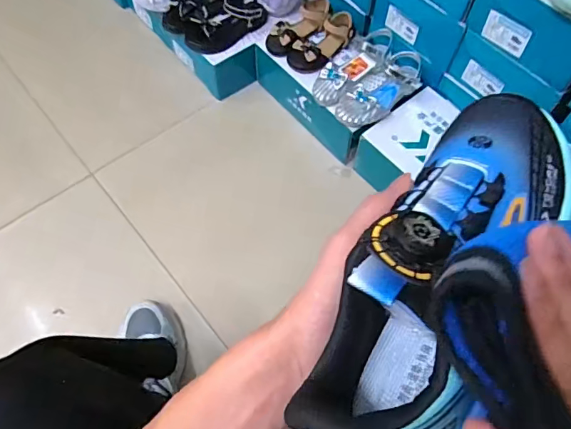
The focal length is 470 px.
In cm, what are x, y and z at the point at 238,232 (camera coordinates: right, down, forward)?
(-10.4, 3.9, 103.4)

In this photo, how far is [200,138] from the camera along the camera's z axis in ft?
3.624

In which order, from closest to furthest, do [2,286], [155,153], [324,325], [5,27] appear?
[324,325], [2,286], [155,153], [5,27]

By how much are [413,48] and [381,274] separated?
86.9 cm

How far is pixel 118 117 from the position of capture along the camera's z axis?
1434 millimetres

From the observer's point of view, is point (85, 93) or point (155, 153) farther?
point (85, 93)

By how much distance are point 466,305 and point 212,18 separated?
3.262ft

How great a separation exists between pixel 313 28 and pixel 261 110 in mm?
222

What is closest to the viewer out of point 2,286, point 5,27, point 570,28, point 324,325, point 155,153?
point 324,325

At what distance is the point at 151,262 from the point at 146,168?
0.209m

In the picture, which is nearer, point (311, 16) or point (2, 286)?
point (2, 286)

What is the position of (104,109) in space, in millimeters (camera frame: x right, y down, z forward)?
(-544, -315, 1422)

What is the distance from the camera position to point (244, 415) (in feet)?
0.809

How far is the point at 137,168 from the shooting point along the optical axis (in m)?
1.017

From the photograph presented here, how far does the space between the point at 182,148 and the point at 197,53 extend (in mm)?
212

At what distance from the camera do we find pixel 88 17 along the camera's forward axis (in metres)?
1.368

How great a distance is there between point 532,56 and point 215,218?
0.680 m

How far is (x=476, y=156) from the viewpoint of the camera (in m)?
0.271

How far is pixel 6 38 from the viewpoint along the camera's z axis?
4.362 ft

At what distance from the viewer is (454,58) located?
925 millimetres

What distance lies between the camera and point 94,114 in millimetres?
1419

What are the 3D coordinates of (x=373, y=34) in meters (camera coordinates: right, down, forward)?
(0.187, -0.383, 1.007)

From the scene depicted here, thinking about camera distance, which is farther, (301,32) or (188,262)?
(301,32)
